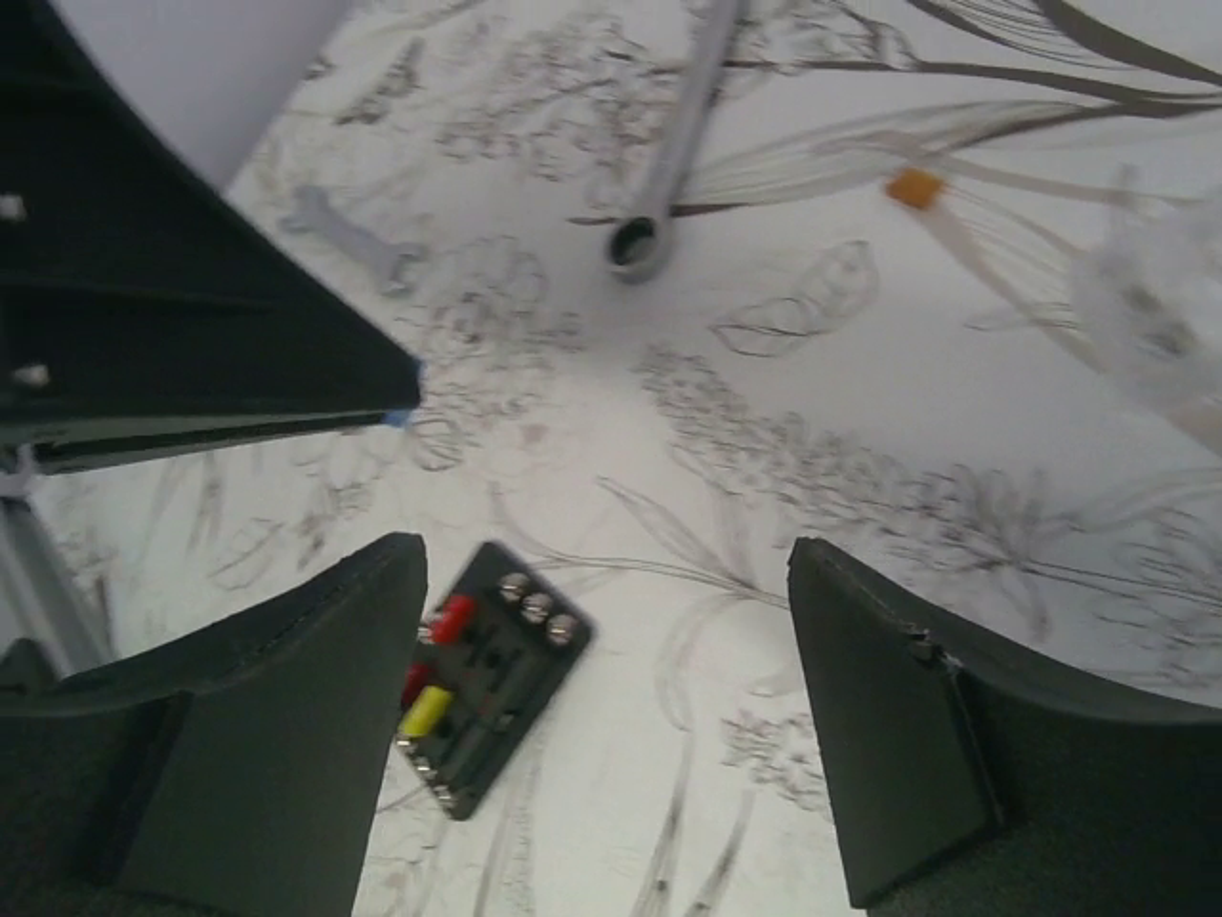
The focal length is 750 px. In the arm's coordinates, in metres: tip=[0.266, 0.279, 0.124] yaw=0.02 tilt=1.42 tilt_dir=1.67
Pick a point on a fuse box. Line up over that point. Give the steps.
Fuse box: at (487, 669)
Where the gripper would land: (775, 679)
Gap right in the image ≈ -0.100 m
Gap up in the image ≈ 0.012 m
Image right, in the arm's axes = (cos(yaw), sin(yaw)) = (cos(0.02), sin(0.02)) = (1.000, 0.020)
Image up, in the arm's axes = (-sin(yaw), cos(yaw)) = (-0.020, 1.000)
Move = gap right × image right + gap up × image up = -0.100 × (1.000, 0.020) + 0.012 × (-0.020, 1.000) = (-0.100, 0.010) m
New position = tip + move = (0.266, 0.279) + (-0.100, 0.010) = (0.166, 0.289) m
Distance to move = √((-0.100)² + 0.010²) = 0.100 m
Lined up before the move (within 0.02 m)? 0.100 ≥ 0.02, so no
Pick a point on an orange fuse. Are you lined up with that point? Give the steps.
Orange fuse: at (913, 188)
Where the gripper would land: (775, 679)
Gap right in the image ≈ 0.076 m
Gap up in the image ≈ 0.172 m
Image right, in the arm's axes = (cos(yaw), sin(yaw)) = (cos(0.02), sin(0.02)) = (1.000, 0.020)
Image up, in the arm's axes = (-sin(yaw), cos(yaw)) = (-0.020, 1.000)
Move = gap right × image right + gap up × image up = 0.076 × (1.000, 0.020) + 0.172 × (-0.020, 1.000) = (0.073, 0.174) m
New position = tip + move = (0.266, 0.279) + (0.073, 0.174) = (0.339, 0.453) m
Distance to move = √(0.073² + 0.174²) = 0.189 m
Lined up (within 0.02 m)? 0.189 ≥ 0.02, so no
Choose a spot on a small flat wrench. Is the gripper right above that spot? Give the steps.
Small flat wrench: at (354, 234)
Where the gripper would land: (775, 679)
Gap right in the image ≈ -0.240 m
Gap up in the image ≈ 0.306 m
Image right, in the arm's axes = (cos(yaw), sin(yaw)) = (cos(0.02), sin(0.02)) = (1.000, 0.020)
Image up, in the arm's axes = (-sin(yaw), cos(yaw)) = (-0.020, 1.000)
Move = gap right × image right + gap up × image up = -0.240 × (1.000, 0.020) + 0.306 × (-0.020, 1.000) = (-0.246, 0.301) m
New position = tip + move = (0.266, 0.279) + (-0.246, 0.301) = (0.020, 0.580) m
Distance to move = √((-0.246)² + 0.301²) = 0.389 m
Lined up (within 0.02 m)? 0.389 ≥ 0.02, so no
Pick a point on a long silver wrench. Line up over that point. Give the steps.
Long silver wrench: at (682, 138)
Where the gripper would land: (775, 679)
Gap right in the image ≈ -0.012 m
Gap up in the image ≈ 0.249 m
Image right, in the arm's axes = (cos(yaw), sin(yaw)) = (cos(0.02), sin(0.02)) = (1.000, 0.020)
Image up, in the arm's axes = (-sin(yaw), cos(yaw)) = (-0.020, 1.000)
Move = gap right × image right + gap up × image up = -0.012 × (1.000, 0.020) + 0.249 × (-0.020, 1.000) = (-0.017, 0.249) m
New position = tip + move = (0.266, 0.279) + (-0.017, 0.249) = (0.249, 0.528) m
Distance to move = √((-0.017)² + 0.249²) = 0.250 m
Lined up before the move (within 0.02 m)? 0.250 ≥ 0.02, so no
